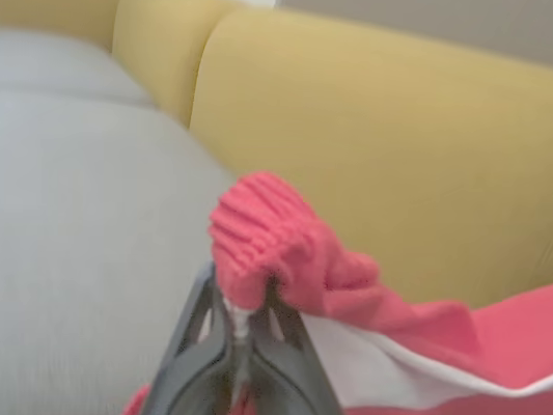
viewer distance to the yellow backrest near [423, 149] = 26 inches
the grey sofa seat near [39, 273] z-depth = 21 inches
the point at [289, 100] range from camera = 38 inches
